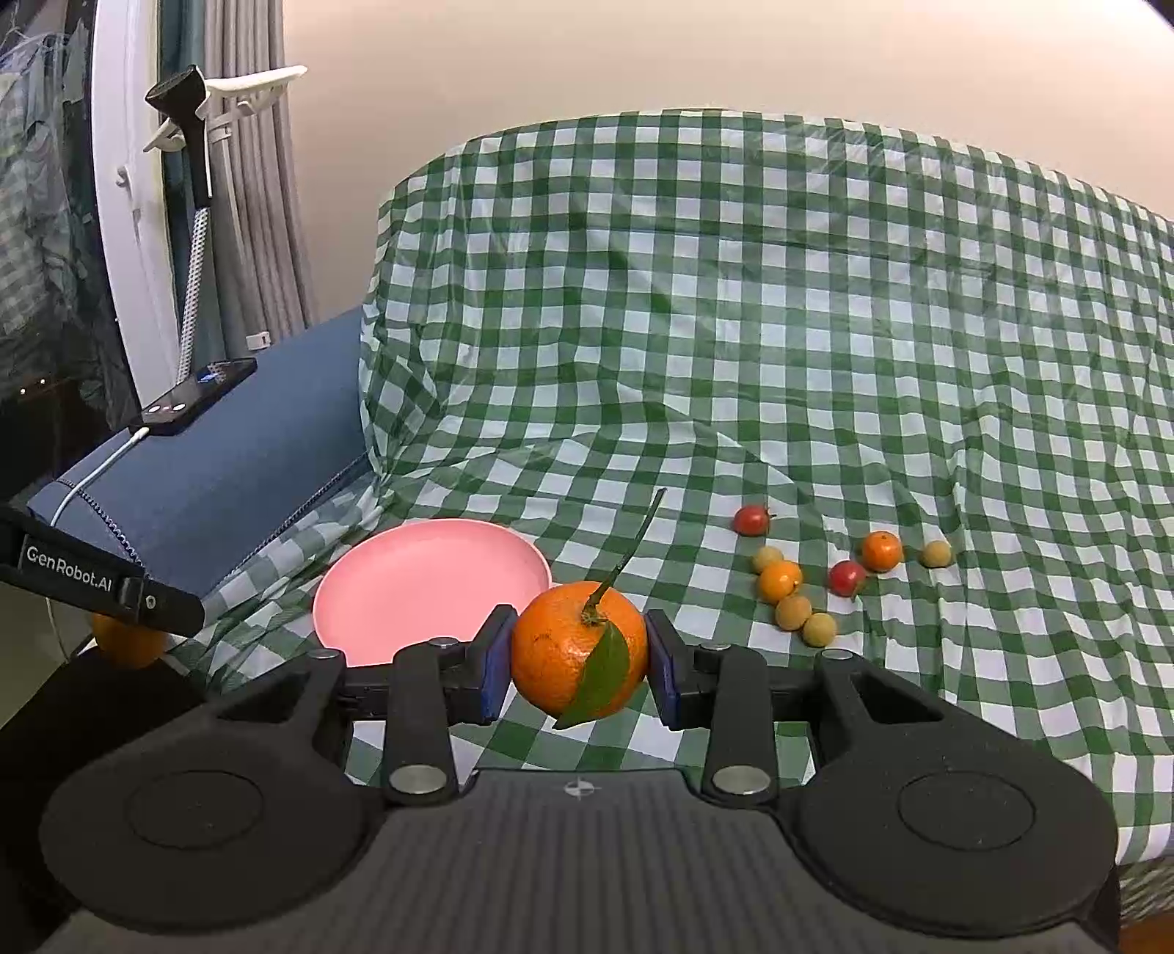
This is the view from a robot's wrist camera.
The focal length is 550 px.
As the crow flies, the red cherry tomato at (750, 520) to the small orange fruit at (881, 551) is thirteen centimetres.
